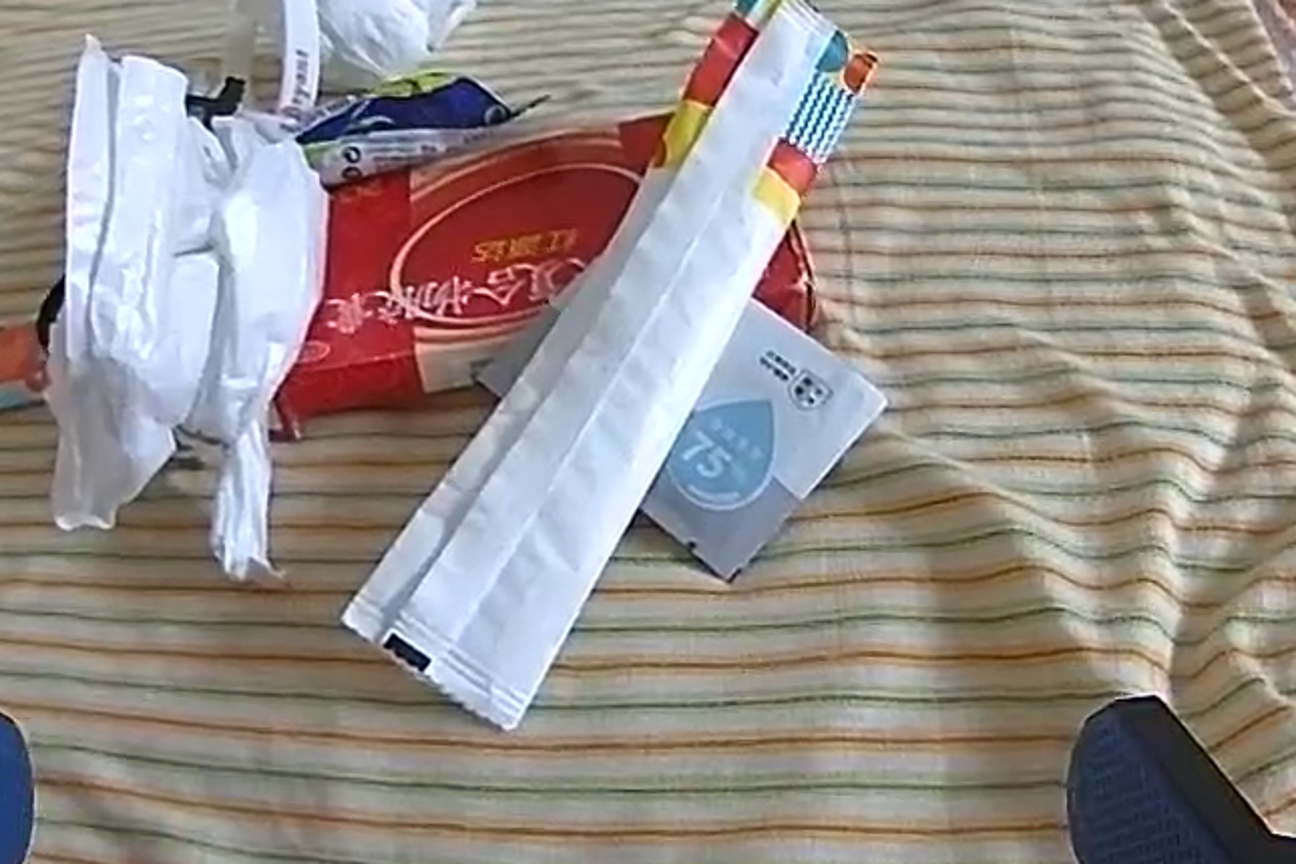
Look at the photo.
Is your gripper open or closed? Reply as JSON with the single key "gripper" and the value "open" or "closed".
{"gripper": "open"}
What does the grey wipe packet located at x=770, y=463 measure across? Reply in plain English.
Around 3.3 centimeters, I'd say.
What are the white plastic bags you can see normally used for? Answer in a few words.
holding or carrying things
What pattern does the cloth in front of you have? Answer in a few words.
thin coloured stripes
